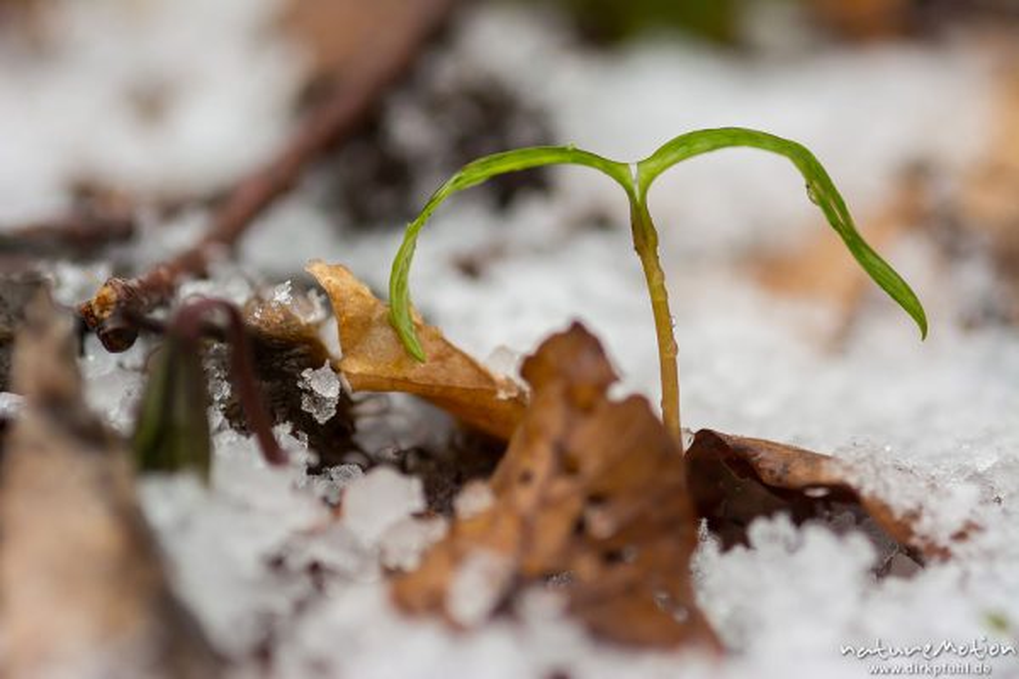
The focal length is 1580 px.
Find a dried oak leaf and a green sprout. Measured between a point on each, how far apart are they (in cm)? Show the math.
Dried oak leaf: at (576, 515), depth ~ 11.6 cm
Green sprout: at (644, 230), depth ~ 12.7 cm
Gap in the image plane ~ 2.2 cm
Depth gap = 12.7 - 11.6 = 1.1 cm
Total distance = sqrt(gap in the image plane**2 + depth gap**2) = sqrt(2.2**2 + 1.1**2) = 2.5 cm
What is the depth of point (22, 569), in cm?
10.2
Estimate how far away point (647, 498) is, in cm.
11.6
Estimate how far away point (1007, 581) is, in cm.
12.4
